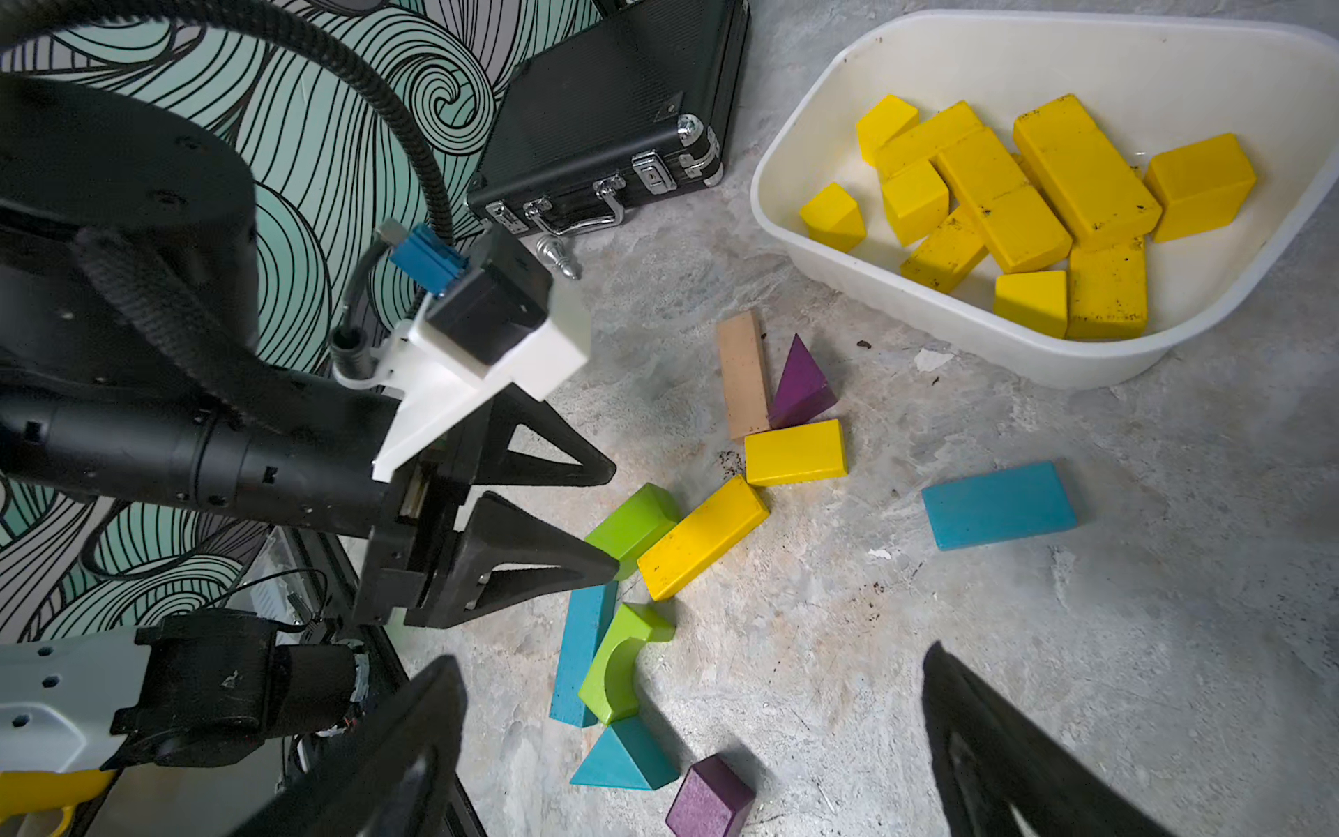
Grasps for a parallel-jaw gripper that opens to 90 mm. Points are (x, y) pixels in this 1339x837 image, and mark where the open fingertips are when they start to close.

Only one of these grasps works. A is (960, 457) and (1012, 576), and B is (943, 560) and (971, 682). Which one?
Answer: A

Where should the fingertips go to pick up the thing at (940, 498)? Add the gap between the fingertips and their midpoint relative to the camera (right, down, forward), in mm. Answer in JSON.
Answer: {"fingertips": [[974, 461], [1014, 568]], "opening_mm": 52, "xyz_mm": [160, 47, 242]}

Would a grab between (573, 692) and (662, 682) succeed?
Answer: Yes

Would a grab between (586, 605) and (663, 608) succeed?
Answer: No

